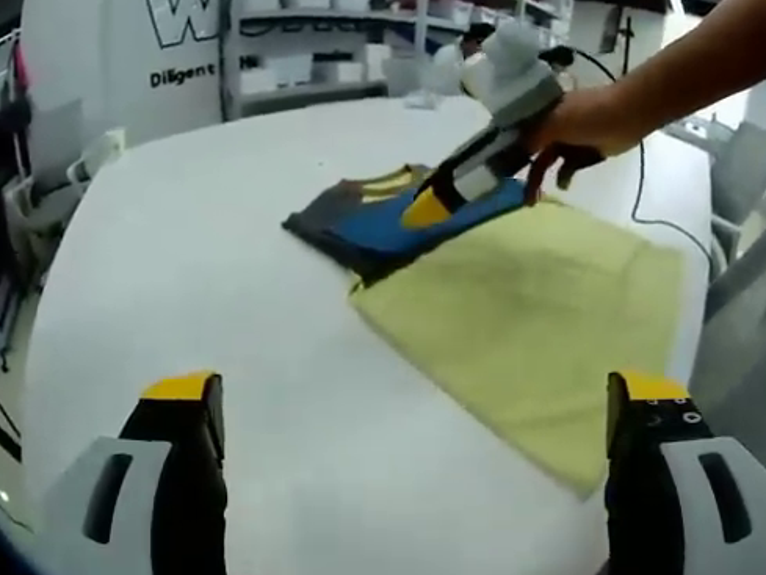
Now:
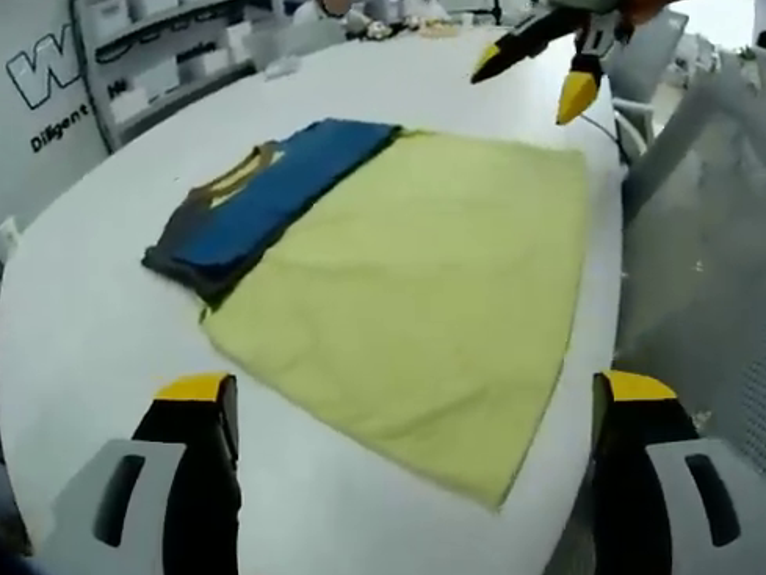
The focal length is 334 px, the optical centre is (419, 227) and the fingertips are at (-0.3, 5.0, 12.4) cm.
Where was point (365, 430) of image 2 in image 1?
[491, 416]
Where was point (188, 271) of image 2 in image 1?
[343, 247]
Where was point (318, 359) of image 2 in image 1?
[457, 353]
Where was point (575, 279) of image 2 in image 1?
[664, 351]
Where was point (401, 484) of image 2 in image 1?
[514, 464]
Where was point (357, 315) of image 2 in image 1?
[497, 328]
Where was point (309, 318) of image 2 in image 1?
[452, 319]
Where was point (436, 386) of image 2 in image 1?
[552, 397]
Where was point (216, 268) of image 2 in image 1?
[373, 253]
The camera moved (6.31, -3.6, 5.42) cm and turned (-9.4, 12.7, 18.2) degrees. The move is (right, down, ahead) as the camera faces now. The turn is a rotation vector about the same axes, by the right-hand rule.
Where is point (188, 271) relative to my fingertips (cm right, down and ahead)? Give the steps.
In image 1: (343, 247)
Lens distortion: too large to triangulate
Depth by eye ≈ 24.6 cm
Right of the camera ≈ -20.8 cm
Down from the camera ≈ 4.0 cm
From the fingertips = (right, down, depth) - fingertips = (-20.8, 4.0, 24.6) - (-0.3, 5.0, 12.4) = (-20.5, -1.0, 12.2) cm
Would the fingertips close on that exact spot? no
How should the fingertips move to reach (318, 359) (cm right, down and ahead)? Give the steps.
In image 1: (457, 353)
Lens distortion: too large to triangulate
Depth by eye ≈ 19.3 cm
Right of the camera ≈ -6.4 cm
Down from the camera ≈ 8.4 cm
From the fingertips = (right, down, depth) - fingertips = (-6.4, 8.4, 19.3) - (-0.3, 5.0, 12.4) = (-6.1, 3.4, 6.9) cm
Would the fingertips close on that exact spot? no
